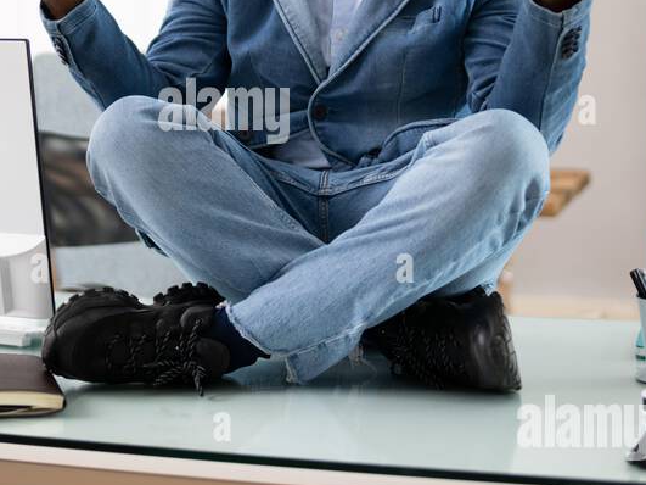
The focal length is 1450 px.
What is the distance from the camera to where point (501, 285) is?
472 centimetres

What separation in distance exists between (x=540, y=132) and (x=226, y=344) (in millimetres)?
458

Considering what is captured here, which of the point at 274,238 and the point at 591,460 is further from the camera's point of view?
the point at 274,238

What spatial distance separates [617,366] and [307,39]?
23.5 inches

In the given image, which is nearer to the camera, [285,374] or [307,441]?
[307,441]

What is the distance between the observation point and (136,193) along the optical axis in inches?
67.3

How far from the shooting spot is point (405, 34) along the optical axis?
1935mm

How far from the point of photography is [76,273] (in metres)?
2.92

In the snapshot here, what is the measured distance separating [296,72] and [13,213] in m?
0.50

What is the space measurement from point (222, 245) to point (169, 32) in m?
0.51

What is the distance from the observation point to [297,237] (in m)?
1.73

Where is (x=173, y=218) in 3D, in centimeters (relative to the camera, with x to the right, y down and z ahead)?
(-18, -3, 171)

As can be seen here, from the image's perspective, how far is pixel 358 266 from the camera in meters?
1.60

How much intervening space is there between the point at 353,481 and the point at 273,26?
2.76 ft

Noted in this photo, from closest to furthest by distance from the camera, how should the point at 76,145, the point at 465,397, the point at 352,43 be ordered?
the point at 465,397
the point at 352,43
the point at 76,145

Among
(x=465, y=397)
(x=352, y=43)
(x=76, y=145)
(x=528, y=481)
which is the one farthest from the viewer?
(x=76, y=145)

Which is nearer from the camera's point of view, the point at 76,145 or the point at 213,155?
the point at 213,155

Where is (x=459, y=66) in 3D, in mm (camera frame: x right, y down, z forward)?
(184, -239, 1974)

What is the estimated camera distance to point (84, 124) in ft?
9.49

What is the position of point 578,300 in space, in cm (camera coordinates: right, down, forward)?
(86, 19, 499)

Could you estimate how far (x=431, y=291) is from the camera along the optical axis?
1.66 metres

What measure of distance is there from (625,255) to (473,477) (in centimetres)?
370

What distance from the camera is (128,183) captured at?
171cm
